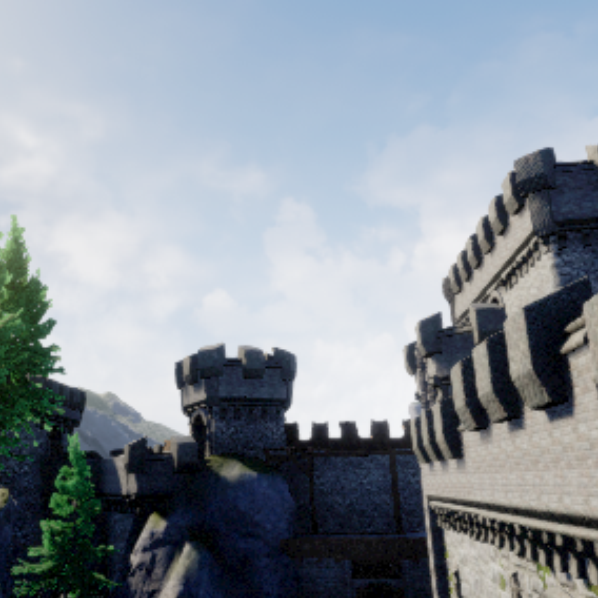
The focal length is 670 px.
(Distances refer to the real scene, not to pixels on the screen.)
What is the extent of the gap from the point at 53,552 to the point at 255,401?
15509 mm

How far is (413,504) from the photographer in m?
44.8

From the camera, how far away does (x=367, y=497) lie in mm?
44917

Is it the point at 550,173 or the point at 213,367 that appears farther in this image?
the point at 213,367

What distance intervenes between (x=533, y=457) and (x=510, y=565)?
5901mm

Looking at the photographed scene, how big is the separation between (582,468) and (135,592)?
99.7ft

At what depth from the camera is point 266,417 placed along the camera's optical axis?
145 ft

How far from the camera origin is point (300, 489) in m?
45.1

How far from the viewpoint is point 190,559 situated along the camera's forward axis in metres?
35.6

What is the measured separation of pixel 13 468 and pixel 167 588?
2110 centimetres

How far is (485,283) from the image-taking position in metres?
43.7

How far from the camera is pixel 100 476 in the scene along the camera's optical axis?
49991 mm

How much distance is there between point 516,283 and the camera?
38658mm

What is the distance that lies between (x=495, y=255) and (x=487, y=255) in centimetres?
178

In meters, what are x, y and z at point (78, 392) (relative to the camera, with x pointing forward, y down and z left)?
(59.19, 8.70, 20.43)

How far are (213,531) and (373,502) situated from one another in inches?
469

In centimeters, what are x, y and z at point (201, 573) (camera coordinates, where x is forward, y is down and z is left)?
(3495, 1453, 536)

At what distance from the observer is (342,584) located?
1459 inches

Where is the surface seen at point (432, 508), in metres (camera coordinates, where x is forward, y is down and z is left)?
(30.02, 8.96, -5.36)
